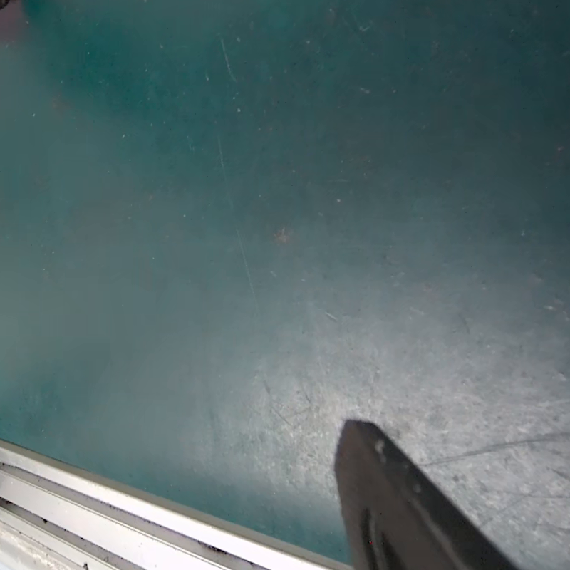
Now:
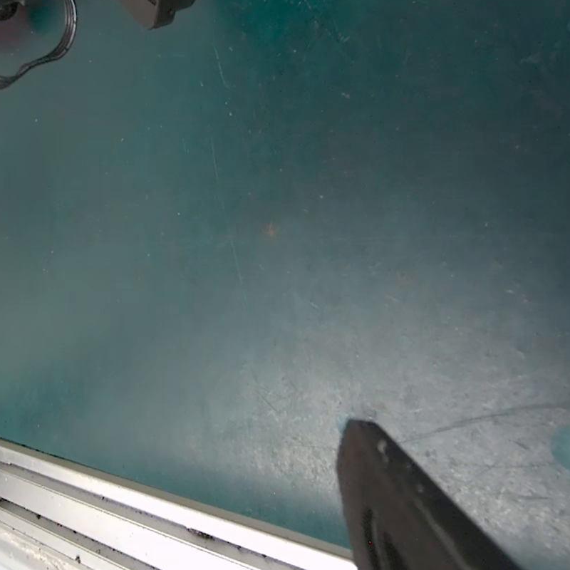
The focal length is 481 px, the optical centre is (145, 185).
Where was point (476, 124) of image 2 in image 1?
[512, 123]
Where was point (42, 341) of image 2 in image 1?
[45, 345]
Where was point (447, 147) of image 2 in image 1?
[480, 148]
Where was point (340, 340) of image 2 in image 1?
[360, 355]
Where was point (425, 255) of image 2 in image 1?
[454, 266]
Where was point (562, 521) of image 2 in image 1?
out of view
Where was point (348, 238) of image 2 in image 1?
[368, 245]
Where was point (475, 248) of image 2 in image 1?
[510, 259]
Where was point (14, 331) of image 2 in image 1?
[16, 333]
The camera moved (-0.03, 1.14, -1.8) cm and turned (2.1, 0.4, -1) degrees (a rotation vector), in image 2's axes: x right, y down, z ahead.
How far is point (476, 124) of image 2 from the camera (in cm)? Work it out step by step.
Same point in image 1: (512, 123)
Lens distortion: small
Corrected for the turn = (512, 123) rotated by (-2.1, -0.4, 1) degrees = (506, 147)
Parallax in x = 506 - 476 = 30 px
Pixels from centre = 506 - 145 = 361 px
Depth = (focal length · move right - pixels from centre · move ahead) / parallax = (481 · (-0.03) - 361 · (-1.8)) / 30 = (-14.43 - (-649.8)) / 30 = 635.37 / 30 = 21.2 cm
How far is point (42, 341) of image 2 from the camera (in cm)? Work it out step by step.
Same point in image 1: (45, 345)
Lens distortion: small, but non-square pixels can throw off triangulation
Estimated depth ≈ 40.1 cm
